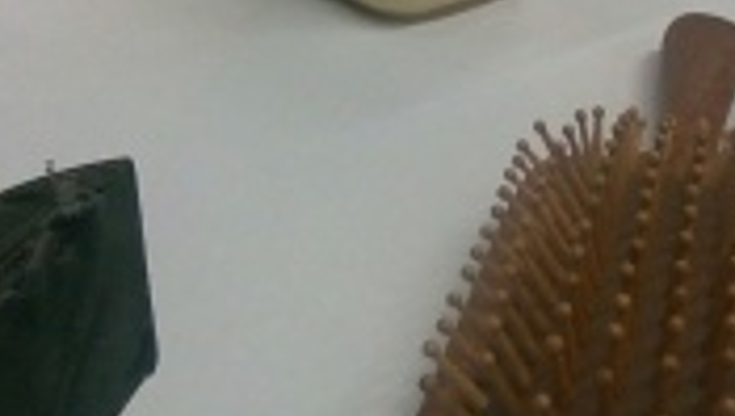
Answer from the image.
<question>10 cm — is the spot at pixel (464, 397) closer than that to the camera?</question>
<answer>No.</answer>
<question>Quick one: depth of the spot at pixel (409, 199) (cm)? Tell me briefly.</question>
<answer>Close to 25.3 cm.</answer>
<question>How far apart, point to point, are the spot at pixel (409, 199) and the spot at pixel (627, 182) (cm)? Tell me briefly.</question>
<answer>Roughly 6.9 cm.</answer>
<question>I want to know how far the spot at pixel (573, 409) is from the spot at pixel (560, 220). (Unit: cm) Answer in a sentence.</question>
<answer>It's about 5.1 cm.</answer>
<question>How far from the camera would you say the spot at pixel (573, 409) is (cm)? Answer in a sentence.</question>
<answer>I'd say 15.3 cm.</answer>
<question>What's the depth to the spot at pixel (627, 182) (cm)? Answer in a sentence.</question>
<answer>The camera is 20.3 cm from the spot at pixel (627, 182).</answer>
